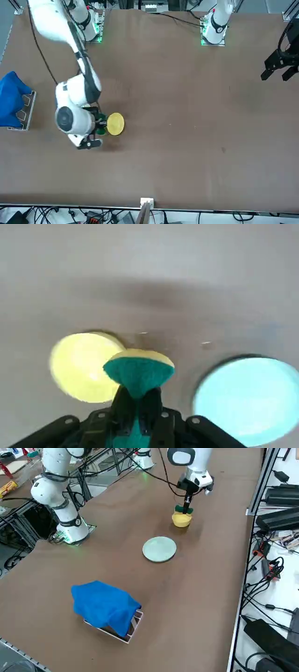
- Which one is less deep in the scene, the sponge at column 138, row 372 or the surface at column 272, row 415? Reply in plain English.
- Between the sponge at column 138, row 372 and the surface at column 272, row 415, the one that comes first in depth is the sponge at column 138, row 372.
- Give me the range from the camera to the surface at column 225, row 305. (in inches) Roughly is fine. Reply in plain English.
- Looking through the camera, the surface at column 225, row 305 is about 11 in away.
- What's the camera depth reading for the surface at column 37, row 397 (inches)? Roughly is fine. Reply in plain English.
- The surface at column 37, row 397 has a depth from the camera of 14 in.
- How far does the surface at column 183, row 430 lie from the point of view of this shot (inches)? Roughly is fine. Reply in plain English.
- The image puts the surface at column 183, row 430 at a depth of 4 in.
